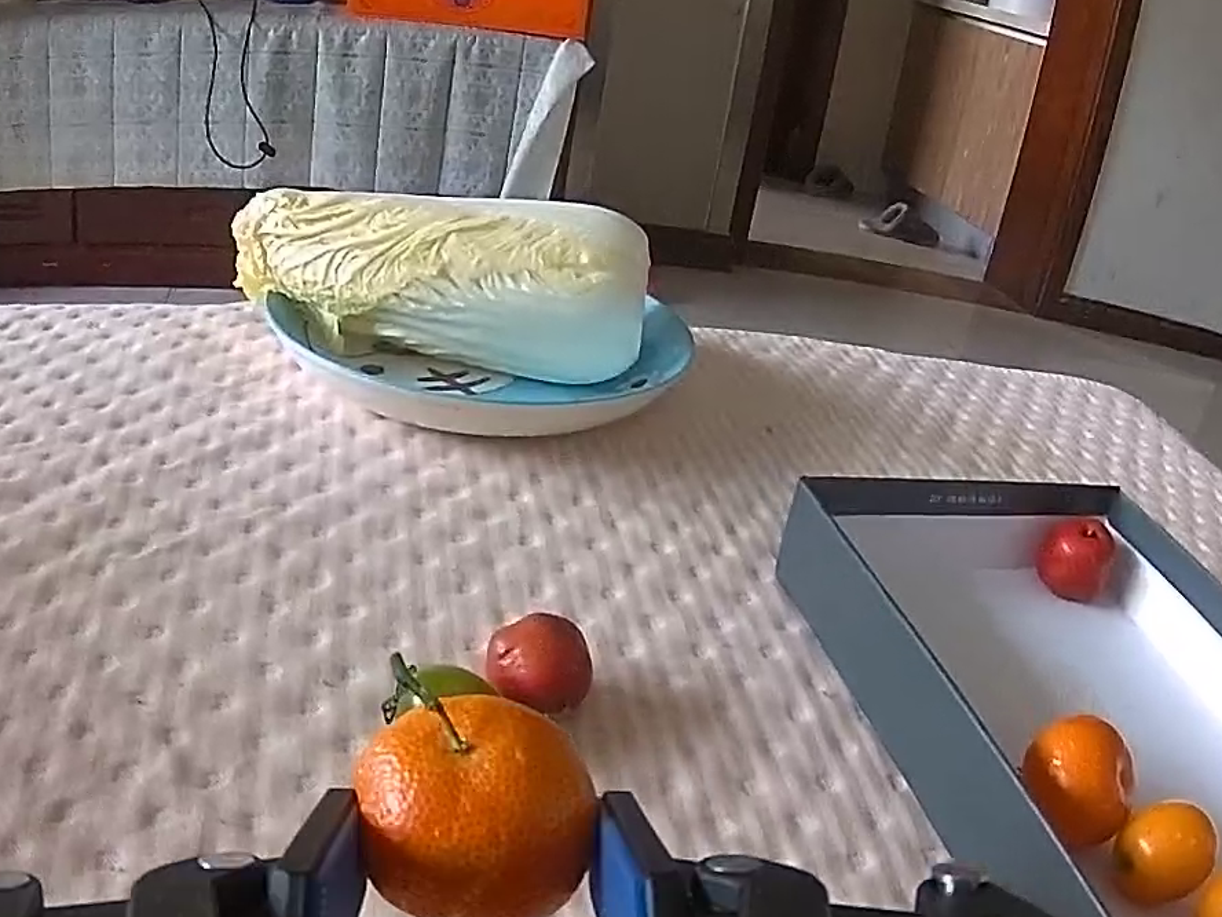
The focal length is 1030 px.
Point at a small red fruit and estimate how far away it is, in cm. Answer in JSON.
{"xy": [540, 660], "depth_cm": 28.6}
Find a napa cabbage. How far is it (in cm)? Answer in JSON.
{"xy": [443, 278], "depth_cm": 43.7}
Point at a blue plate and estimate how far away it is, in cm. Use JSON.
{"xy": [485, 402], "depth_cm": 39.9}
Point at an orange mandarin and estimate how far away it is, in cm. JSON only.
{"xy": [474, 815], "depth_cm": 13.6}
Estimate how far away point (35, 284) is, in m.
1.679
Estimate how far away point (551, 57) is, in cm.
154.3
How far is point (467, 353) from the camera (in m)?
0.458
